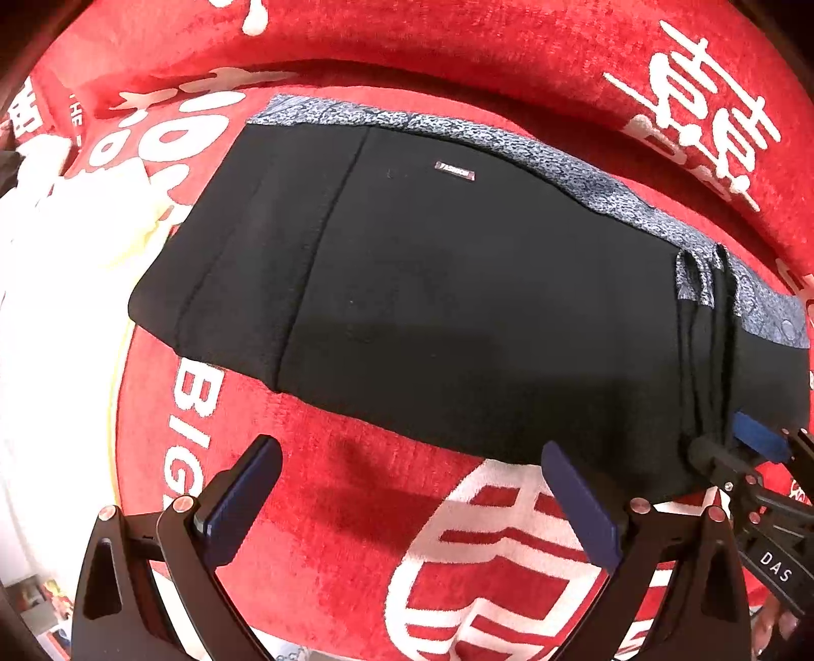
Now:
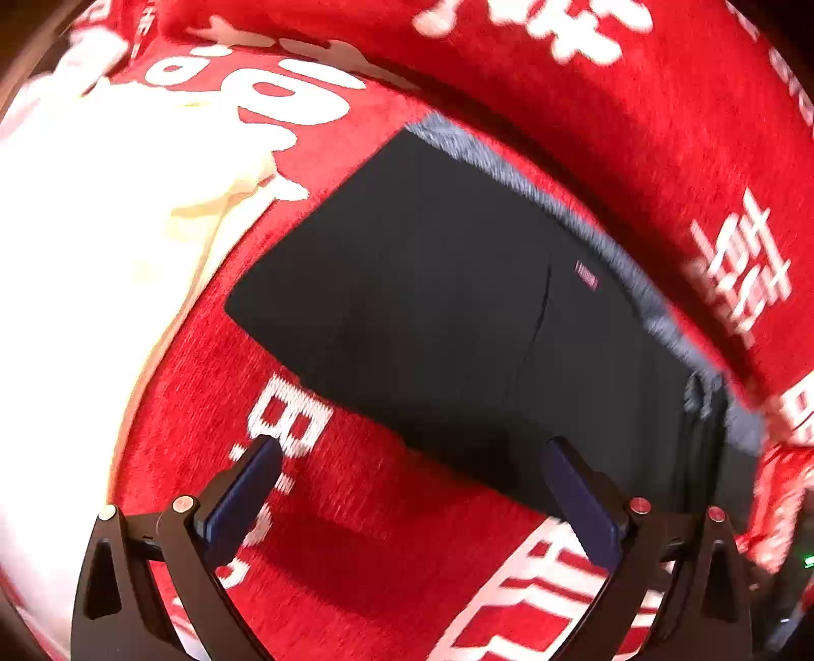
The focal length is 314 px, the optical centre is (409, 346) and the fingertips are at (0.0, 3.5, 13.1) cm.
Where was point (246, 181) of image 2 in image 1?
[146, 223]
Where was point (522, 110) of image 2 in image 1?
[363, 48]
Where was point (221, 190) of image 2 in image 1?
[131, 238]
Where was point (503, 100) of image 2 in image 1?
[344, 49]
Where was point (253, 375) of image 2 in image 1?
[171, 359]
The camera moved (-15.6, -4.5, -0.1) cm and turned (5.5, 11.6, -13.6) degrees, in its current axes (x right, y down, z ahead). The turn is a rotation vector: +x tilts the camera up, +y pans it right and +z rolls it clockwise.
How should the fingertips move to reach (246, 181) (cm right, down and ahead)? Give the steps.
Match in image 1: (146, 223)
Lens distortion: too large to triangulate
Depth by eye ≈ 14.6 cm
Right of the camera ≈ -9.5 cm
Down from the camera ≈ -9.6 cm
From the fingertips = (right, down, depth) - fingertips = (-9.5, -9.6, 14.6) - (0.0, 3.5, 13.1) = (-9.5, -13.1, 1.5) cm
Between the fingers? no
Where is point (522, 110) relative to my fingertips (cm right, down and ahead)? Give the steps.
Match in image 1: (363, 48)
Lens distortion: too large to triangulate
Depth by eye ≈ 19.1 cm
Right of the camera ≈ 9.3 cm
Down from the camera ≈ -19.4 cm
From the fingertips = (right, down, depth) - fingertips = (9.3, -19.4, 19.1) - (0.0, 3.5, 13.1) = (9.3, -22.9, 6.0) cm
Between the fingers? no
